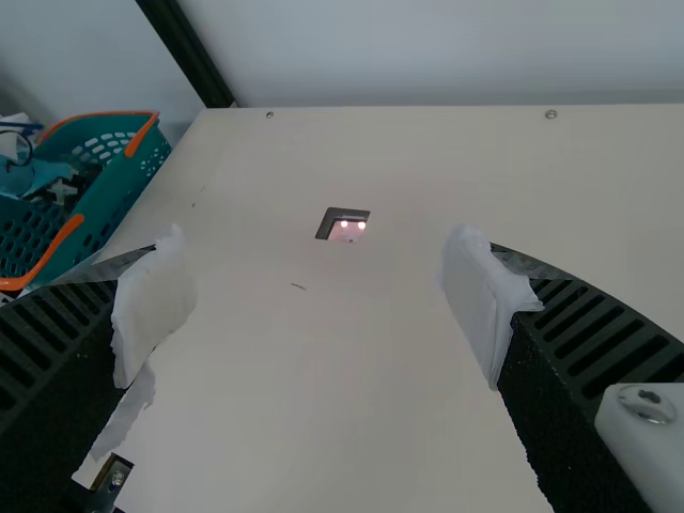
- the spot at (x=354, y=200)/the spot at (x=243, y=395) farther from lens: the spot at (x=354, y=200)
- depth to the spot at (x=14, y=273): 75 cm
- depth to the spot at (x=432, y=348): 42 cm
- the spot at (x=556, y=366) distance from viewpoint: 7 cm
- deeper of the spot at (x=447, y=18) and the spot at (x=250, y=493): the spot at (x=447, y=18)
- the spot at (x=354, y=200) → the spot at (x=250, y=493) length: 35 cm
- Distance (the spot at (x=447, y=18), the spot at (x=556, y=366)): 58 cm
